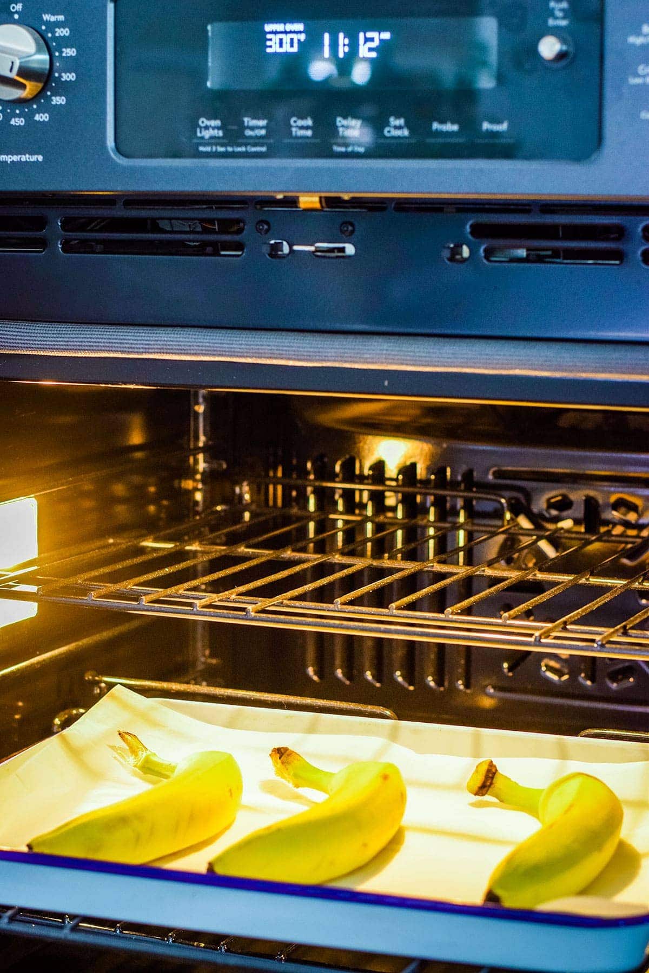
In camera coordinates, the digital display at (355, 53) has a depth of 921 mm.
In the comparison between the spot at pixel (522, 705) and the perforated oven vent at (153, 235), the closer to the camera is the perforated oven vent at (153, 235).
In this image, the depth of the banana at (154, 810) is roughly 996 mm.
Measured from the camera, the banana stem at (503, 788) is 1058 mm away.
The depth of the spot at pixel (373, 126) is 923 mm.
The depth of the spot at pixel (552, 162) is 904 mm.
